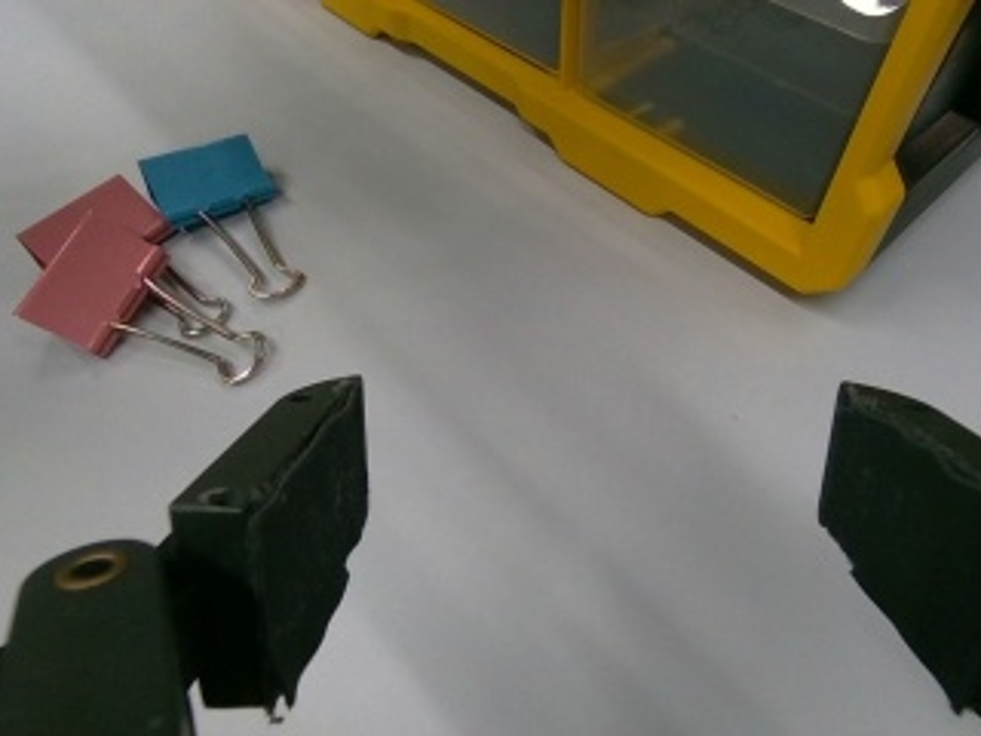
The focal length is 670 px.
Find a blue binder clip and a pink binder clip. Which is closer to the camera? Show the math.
Blue binder clip: pixel (206, 179), depth ≈ 25.6 cm
Pink binder clip: pixel (93, 283), depth ≈ 21.9 cm
Comparison: 21.9 < 25.6
Closer: pink binder clip
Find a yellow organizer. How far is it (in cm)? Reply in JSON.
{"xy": [777, 118], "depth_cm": 21.4}
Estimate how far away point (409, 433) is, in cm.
20.7
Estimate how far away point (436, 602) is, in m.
0.176
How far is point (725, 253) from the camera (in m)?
0.251
